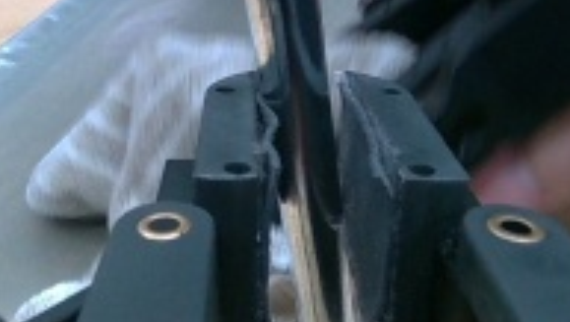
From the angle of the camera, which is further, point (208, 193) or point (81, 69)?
point (81, 69)

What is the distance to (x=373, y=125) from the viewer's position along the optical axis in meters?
0.093

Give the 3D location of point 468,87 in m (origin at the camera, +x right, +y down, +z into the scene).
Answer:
(0.042, -0.017, 0.149)

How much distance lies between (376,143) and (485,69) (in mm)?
69

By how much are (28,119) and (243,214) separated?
27.6 centimetres

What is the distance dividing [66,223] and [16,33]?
0.708ft

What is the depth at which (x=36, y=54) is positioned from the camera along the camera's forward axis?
1.264 ft

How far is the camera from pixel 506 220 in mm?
76

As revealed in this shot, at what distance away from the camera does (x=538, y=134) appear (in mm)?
168

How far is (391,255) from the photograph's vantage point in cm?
8.2

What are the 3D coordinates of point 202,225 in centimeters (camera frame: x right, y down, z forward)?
(-0.9, 0.7, 7.3)

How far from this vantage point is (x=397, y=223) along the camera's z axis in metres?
0.081

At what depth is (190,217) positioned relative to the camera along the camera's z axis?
0.243ft

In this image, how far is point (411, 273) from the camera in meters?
0.083

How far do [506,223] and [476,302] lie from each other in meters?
0.011

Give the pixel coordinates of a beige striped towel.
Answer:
(131, 131)

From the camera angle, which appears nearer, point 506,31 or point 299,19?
point 299,19

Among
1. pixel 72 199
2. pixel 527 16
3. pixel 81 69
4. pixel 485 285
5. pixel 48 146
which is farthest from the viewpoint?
pixel 81 69
